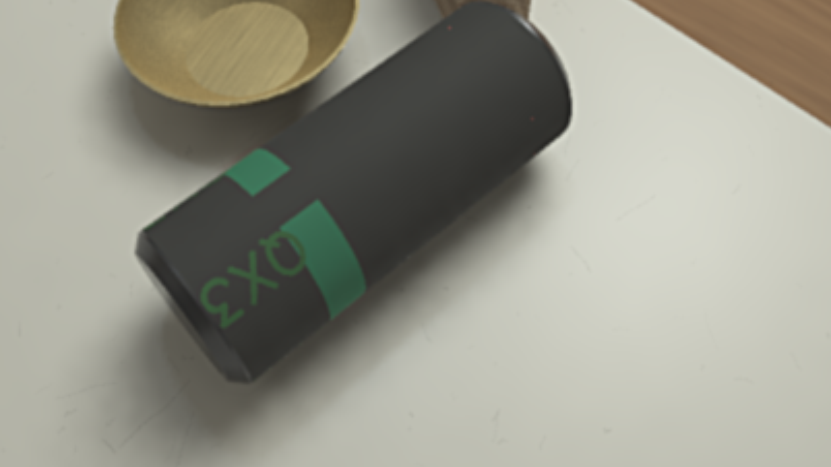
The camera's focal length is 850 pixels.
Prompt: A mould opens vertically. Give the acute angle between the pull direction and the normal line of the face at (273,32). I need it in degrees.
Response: about 0°

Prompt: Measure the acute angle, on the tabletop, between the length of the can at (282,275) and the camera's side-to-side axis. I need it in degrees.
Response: about 42°

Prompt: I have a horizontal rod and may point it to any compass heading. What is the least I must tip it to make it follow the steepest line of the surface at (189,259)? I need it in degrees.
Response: about 3°

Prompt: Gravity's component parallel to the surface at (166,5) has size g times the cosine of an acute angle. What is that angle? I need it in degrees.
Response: about 44°

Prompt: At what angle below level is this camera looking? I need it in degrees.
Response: about 61°

